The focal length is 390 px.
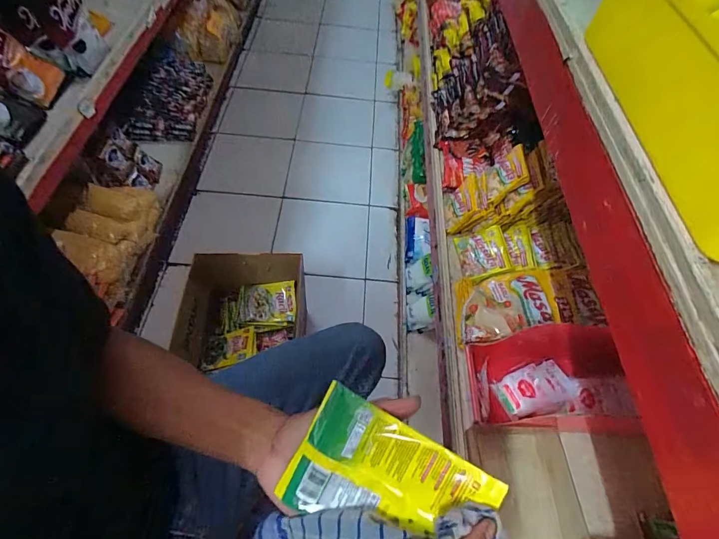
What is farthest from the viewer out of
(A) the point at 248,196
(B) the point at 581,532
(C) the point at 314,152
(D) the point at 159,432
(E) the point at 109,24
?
(C) the point at 314,152

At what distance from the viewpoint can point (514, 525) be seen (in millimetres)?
487

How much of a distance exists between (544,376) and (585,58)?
0.409m

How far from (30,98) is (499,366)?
97.5cm

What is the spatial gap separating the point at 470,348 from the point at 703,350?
40.3 centimetres

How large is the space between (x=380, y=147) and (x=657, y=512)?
1352 mm

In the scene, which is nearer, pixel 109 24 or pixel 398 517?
pixel 398 517

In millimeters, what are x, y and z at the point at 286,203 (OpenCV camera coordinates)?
(-247, -225, 1342)

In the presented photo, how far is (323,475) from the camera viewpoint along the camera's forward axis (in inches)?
11.94

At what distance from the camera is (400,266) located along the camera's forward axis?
1205 mm

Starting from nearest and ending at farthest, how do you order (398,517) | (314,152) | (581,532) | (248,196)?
(398,517)
(581,532)
(248,196)
(314,152)

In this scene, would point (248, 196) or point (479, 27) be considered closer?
point (479, 27)

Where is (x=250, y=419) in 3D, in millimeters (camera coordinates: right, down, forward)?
(-94, 130, 343)

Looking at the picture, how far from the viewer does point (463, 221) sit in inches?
26.58

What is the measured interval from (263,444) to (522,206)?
1.700 feet

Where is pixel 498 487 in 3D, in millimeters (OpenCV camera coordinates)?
(95, 149, 270)

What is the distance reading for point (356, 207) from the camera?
1334mm

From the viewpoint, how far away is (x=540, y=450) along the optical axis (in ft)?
1.682

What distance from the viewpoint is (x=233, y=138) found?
1.549 m

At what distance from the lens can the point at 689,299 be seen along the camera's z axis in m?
0.184

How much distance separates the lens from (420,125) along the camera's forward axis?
1209 mm

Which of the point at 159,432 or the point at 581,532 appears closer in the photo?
the point at 159,432

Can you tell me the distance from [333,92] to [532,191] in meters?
1.338
